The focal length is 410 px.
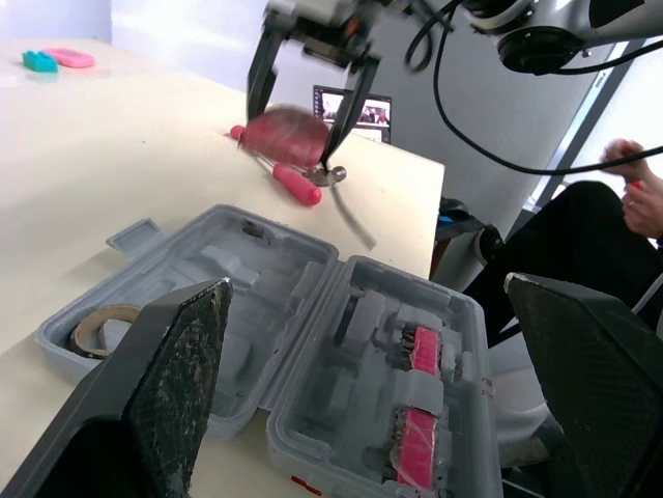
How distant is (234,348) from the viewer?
239 mm

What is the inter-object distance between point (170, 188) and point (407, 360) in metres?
0.29

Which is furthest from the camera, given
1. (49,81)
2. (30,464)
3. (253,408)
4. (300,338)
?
(49,81)

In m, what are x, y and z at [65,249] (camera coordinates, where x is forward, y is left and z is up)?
(0.289, 0.194, 0.001)

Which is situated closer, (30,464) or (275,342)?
(30,464)

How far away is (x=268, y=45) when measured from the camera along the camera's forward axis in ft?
0.88

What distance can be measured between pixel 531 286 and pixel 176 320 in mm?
74

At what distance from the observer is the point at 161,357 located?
0.06 meters

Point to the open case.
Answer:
[300,332]

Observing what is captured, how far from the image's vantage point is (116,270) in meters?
0.28

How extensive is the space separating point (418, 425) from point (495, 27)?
0.29 m

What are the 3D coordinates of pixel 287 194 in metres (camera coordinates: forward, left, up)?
(0.469, 0.054, 0.065)

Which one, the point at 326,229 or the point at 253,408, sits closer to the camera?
the point at 253,408

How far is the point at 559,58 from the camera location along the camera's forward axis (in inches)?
12.52

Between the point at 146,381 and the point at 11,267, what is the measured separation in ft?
0.90

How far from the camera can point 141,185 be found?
1.303 feet

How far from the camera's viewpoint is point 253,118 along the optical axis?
1.008ft

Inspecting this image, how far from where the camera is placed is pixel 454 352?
28.5cm

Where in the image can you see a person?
(601, 239)
